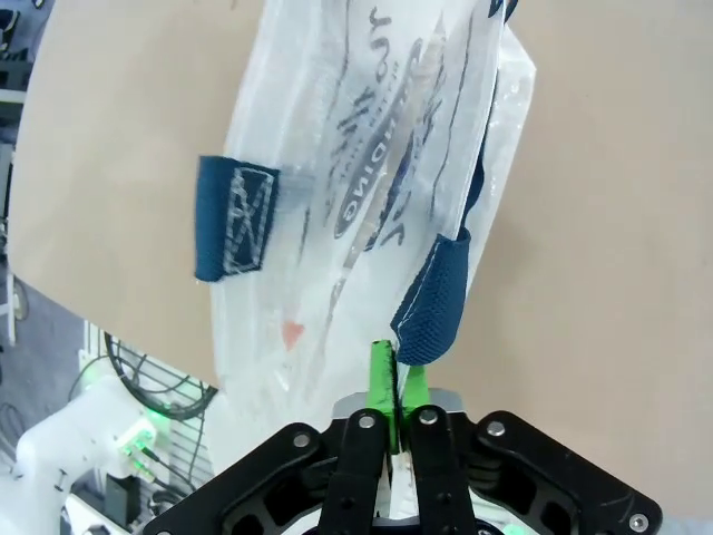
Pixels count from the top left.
Operator: Pixel [361, 490] — depth?
A) 0.041 meters
B) 0.150 meters
C) 0.288 meters
D) 0.079 meters
Robot: D
Operator: Pixel [652, 163] — depth?
A) 0.204 meters
B) 0.292 meters
Robot: B
Operator: Pixel [645, 61] — depth?
A) 0.553 meters
B) 0.282 meters
Robot: B
Operator: Pixel [648, 27] — depth?
A) 0.275 meters
B) 0.156 meters
C) 0.484 meters
Robot: A
Operator: Pixel [78, 467] — depth?
A) 0.283 meters
B) 0.419 meters
Robot: B
